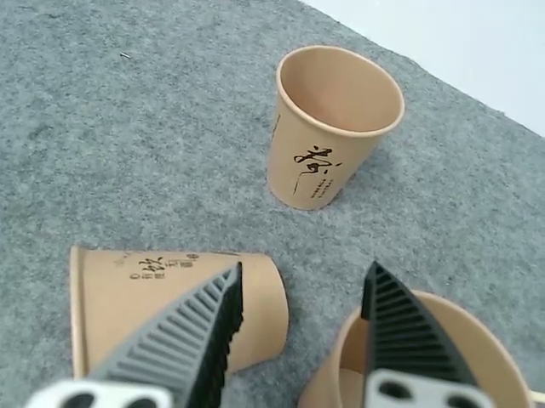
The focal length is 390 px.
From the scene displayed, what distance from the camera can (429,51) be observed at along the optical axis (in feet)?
1.28

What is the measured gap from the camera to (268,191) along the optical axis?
0.24 m

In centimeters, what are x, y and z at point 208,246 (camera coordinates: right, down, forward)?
(-3.2, 2.5, 21.4)

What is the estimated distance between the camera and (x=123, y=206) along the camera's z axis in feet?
0.70

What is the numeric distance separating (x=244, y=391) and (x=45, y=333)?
0.10m

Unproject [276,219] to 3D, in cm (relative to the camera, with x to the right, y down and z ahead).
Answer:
(0.6, 1.1, 23.2)

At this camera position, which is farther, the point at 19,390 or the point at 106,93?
the point at 106,93

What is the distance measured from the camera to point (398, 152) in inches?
11.83

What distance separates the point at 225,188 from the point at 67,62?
0.16 m

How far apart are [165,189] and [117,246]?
44 mm

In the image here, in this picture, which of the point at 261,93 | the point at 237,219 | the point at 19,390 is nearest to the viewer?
the point at 19,390

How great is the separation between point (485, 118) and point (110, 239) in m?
0.34

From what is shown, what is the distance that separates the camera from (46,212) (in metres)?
0.20

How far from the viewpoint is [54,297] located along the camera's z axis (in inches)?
7.07

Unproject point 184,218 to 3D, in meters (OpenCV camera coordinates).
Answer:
(-0.046, 0.010, 0.218)

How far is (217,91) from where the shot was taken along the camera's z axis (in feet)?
0.99

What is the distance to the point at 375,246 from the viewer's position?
0.25m

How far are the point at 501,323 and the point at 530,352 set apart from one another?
0.085ft

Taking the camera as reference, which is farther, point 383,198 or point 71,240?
point 383,198

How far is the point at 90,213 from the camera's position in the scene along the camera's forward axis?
206 millimetres

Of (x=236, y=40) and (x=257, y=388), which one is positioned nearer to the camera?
(x=257, y=388)

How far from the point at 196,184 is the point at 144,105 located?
0.08m

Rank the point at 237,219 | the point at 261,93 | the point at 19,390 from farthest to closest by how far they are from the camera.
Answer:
the point at 261,93 > the point at 237,219 > the point at 19,390
